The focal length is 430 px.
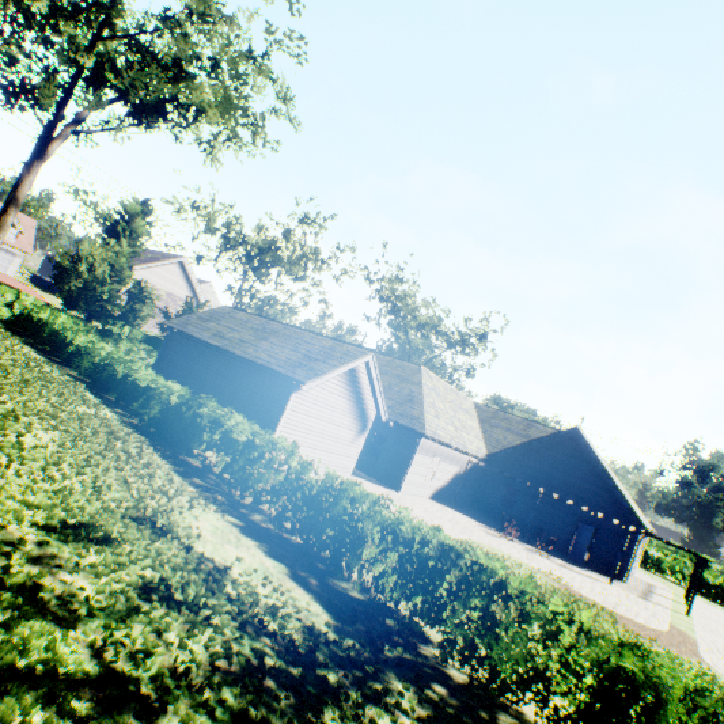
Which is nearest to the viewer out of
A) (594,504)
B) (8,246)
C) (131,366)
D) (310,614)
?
(310,614)

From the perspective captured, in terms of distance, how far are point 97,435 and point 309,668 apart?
7783 mm

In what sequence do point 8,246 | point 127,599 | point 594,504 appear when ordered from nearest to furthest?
point 127,599, point 594,504, point 8,246

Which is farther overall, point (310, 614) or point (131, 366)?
point (131, 366)

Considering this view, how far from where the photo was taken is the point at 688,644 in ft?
52.3

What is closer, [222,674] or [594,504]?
[222,674]

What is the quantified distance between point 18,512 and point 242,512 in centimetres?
533

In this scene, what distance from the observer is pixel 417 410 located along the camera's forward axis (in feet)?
83.4

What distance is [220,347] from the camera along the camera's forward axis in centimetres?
1906

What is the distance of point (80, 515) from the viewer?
6.04 metres

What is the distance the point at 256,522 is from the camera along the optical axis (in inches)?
393

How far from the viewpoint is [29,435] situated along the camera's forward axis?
8.24 metres

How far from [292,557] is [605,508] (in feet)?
79.2

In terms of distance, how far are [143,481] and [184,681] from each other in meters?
5.50

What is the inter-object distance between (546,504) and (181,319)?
2488 centimetres

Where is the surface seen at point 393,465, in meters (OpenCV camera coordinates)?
(1.77, 5.79, 23.97)

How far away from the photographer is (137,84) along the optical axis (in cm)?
1867

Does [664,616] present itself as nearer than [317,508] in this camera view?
No

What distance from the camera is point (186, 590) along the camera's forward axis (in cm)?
527

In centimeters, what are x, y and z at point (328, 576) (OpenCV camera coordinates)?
(-67, 436, 874)

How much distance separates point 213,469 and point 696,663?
16.7 meters

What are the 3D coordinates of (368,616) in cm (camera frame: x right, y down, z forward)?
(13, 453, 763)

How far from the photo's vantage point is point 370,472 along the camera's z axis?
2469 cm
